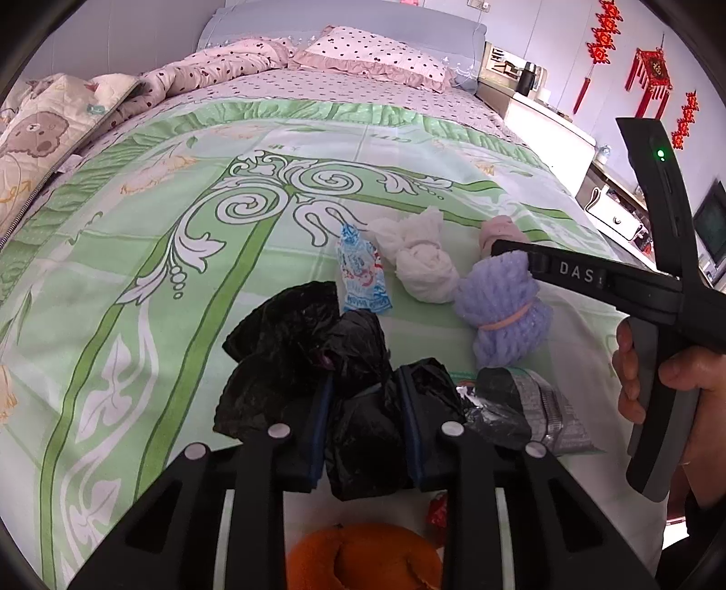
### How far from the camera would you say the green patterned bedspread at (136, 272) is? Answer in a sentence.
Relative to the camera, the green patterned bedspread at (136, 272) sits at a depth of 16 cm.

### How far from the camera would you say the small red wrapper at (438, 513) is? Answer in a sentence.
Relative to the camera, the small red wrapper at (438, 513) sits at a depth of 8 cm.

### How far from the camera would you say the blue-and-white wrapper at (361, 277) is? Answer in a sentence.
Relative to the camera, the blue-and-white wrapper at (361, 277) sits at a depth of 18 cm.

